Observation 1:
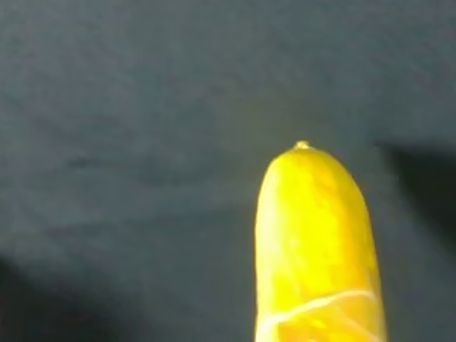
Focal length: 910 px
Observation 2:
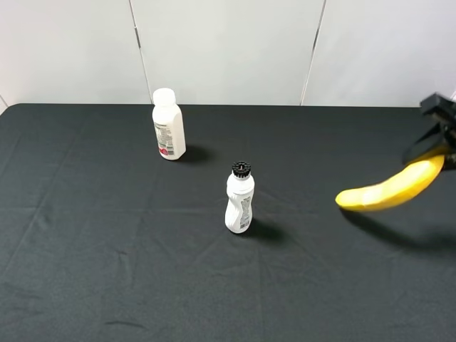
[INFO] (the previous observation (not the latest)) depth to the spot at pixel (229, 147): 32.0 cm
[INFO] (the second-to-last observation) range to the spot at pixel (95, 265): 35.1 cm
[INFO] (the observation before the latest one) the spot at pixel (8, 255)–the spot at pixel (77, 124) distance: 6.3 cm
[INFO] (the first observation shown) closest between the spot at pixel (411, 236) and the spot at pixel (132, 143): the spot at pixel (411, 236)
